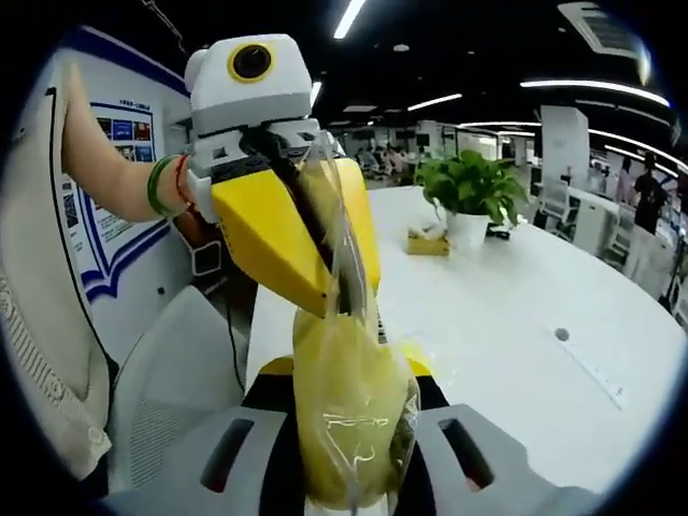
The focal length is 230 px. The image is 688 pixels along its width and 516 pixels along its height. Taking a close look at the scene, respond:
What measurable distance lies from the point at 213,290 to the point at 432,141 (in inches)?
225.16

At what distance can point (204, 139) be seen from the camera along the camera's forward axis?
0.104 meters

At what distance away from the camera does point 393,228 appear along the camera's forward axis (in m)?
0.916

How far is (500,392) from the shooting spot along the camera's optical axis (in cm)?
23.6

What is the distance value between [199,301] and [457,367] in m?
0.455

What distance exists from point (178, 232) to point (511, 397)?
2111 mm

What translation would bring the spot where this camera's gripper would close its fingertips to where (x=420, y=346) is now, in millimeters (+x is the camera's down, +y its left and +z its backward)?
(107, -121, -233)

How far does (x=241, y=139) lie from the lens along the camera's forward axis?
10.7 cm

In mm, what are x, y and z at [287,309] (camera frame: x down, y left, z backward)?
(126, 134, -500)

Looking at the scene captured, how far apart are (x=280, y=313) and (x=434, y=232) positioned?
495 millimetres

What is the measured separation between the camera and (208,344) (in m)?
0.308

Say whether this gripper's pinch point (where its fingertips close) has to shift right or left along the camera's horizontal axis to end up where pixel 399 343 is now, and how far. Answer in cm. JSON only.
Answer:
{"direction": "right", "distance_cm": 8.4}

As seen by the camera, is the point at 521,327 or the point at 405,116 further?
the point at 405,116

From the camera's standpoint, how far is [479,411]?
0.727 ft

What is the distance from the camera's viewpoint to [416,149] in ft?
17.085

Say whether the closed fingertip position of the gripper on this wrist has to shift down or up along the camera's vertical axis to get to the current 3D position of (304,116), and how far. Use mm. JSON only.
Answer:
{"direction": "up", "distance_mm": 147}

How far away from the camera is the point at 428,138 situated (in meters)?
5.003

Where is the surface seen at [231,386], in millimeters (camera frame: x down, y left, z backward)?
(220, 190, -296)

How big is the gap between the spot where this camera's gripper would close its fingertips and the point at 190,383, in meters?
0.291

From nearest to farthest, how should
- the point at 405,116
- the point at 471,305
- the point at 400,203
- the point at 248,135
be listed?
1. the point at 248,135
2. the point at 471,305
3. the point at 400,203
4. the point at 405,116

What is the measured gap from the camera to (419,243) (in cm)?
65.7

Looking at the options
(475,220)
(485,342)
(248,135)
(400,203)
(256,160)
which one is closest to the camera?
(256,160)

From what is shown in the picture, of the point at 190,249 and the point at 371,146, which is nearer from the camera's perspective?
the point at 190,249

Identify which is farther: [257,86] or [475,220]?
[475,220]

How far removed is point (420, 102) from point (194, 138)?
5921 mm

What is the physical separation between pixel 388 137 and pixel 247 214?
606.1 centimetres

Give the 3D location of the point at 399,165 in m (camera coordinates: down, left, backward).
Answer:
(-2.165, -1.296, -5.093)
